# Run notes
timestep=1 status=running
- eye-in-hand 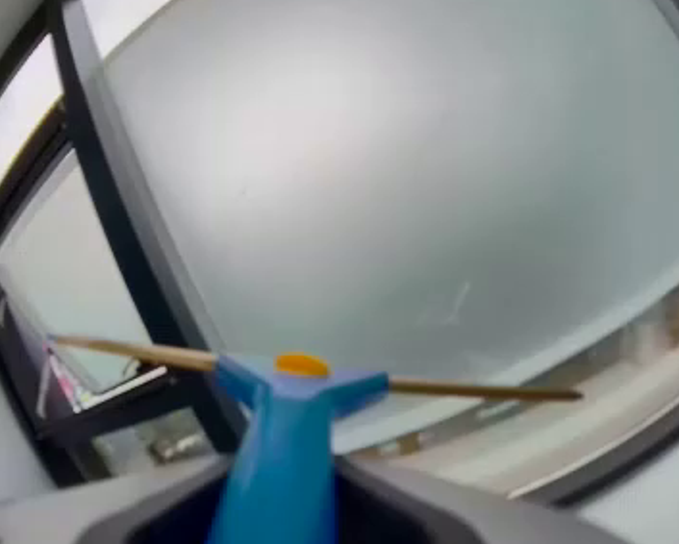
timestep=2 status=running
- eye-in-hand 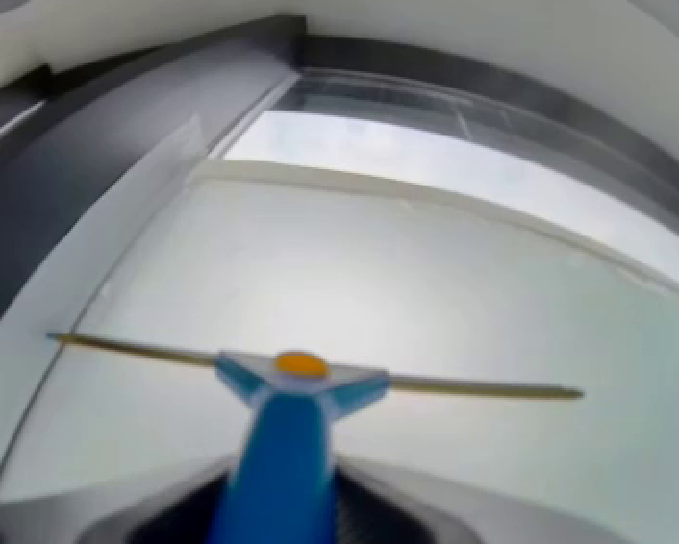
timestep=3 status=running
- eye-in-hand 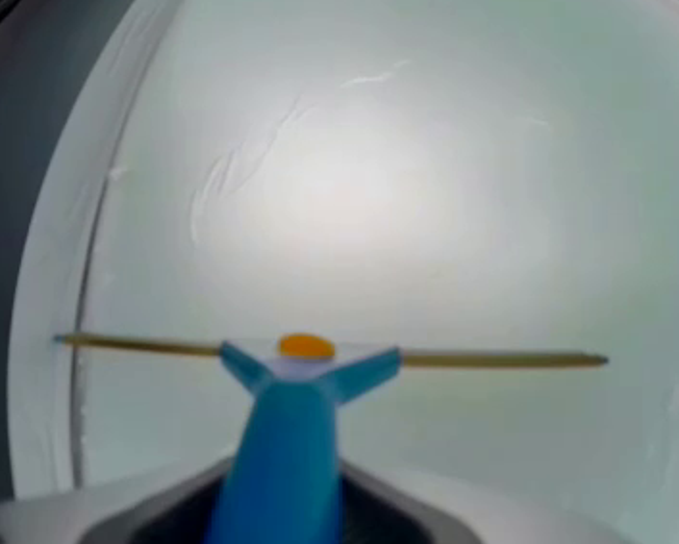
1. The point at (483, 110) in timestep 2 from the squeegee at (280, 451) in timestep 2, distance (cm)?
Approximately 77.9 cm
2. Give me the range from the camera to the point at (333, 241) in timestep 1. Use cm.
Approximately 60.7 cm
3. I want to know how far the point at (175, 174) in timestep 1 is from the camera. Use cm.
Approximately 62.3 cm
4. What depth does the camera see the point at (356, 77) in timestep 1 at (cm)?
Approximately 58.5 cm
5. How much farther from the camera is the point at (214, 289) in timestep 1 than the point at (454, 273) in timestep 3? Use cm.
45.4 cm
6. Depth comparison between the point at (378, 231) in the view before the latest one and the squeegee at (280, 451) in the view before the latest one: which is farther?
The point at (378, 231) in the view before the latest one
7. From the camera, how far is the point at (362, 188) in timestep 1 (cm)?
Approximately 59.7 cm
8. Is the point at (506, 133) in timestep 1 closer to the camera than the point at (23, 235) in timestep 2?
No
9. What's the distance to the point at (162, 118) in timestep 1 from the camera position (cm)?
Approximately 61.9 cm
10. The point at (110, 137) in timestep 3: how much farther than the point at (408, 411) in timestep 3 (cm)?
Approximately 3.5 cm
